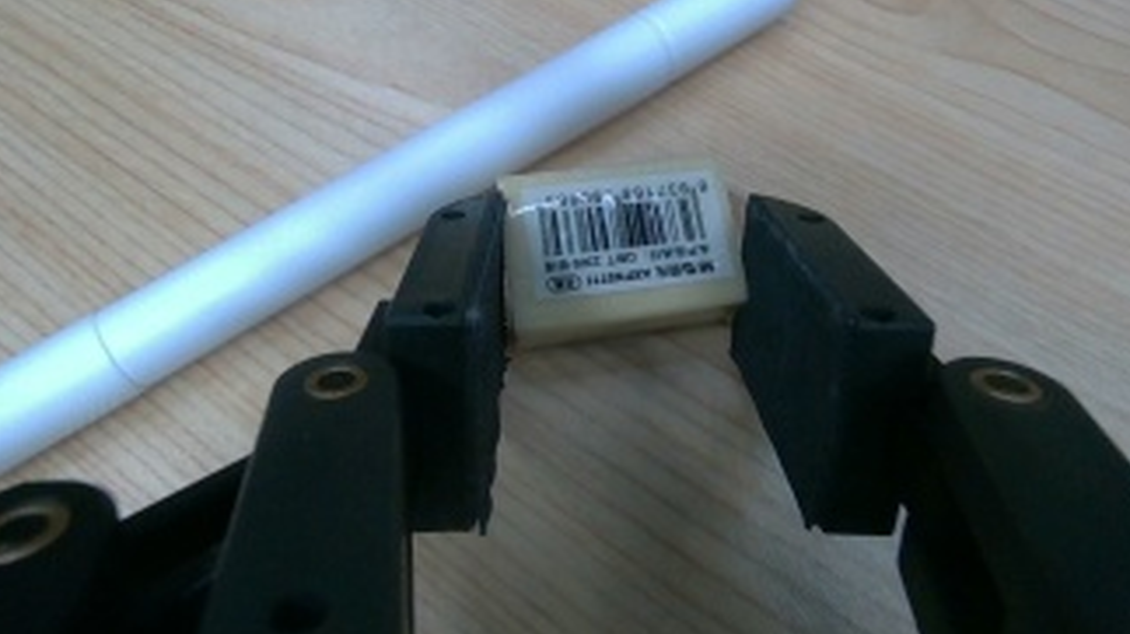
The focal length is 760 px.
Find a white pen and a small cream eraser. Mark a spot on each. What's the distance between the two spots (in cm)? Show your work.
White pen: at (334, 218), depth: about 10.8 cm
Small cream eraser: at (617, 253), depth: about 10.4 cm
Difference in the image plane: about 4.0 cm
Depth difference = 10.8 - 10.4 = 0.4 cm
Straight-line distance = sqrt(difference in the image plane^2 + depth difference^2) = sqrt(4.0^2 + 0.4^2) = 4.0 cm
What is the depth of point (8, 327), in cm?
11.2
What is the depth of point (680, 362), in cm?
11.0
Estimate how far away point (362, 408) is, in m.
0.065
